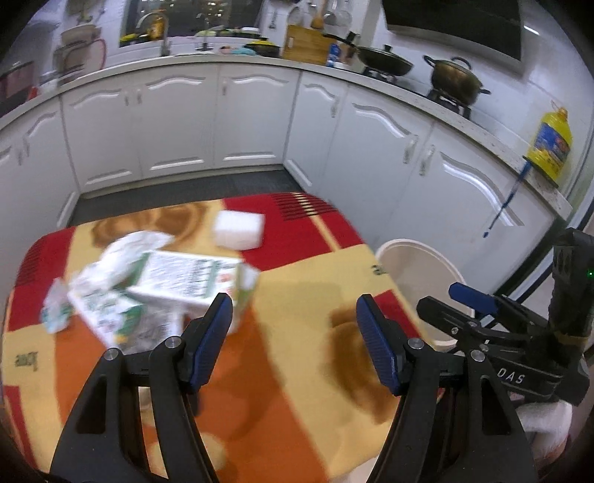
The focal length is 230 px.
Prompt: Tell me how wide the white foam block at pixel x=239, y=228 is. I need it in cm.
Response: 6.2 centimeters

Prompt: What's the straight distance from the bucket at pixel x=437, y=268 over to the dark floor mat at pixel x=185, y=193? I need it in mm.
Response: 1238 millimeters

